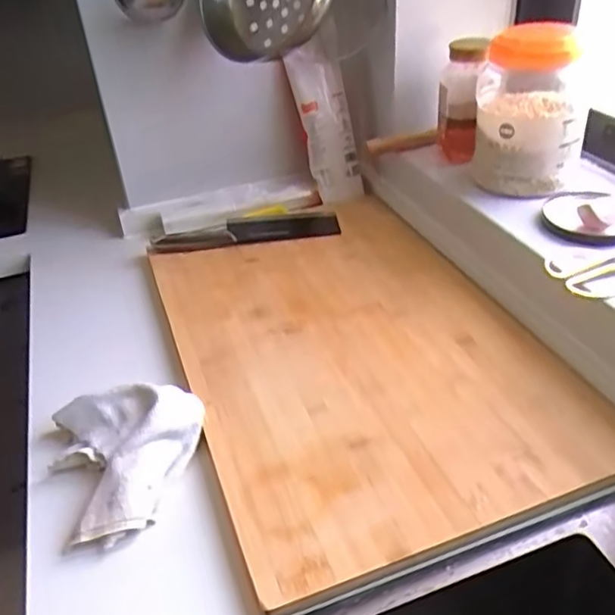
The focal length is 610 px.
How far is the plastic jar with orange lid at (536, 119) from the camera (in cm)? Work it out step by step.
Edges: (537, 22), (525, 198)
True span ~ 23.5 cm
Span in pixels = sqrt((537 - 525)**2 + (198 - 22)**2) = 176 px
Depth = focal length * true span / span in pixels = 610 * 23.5 / 176 = 81.4 cm
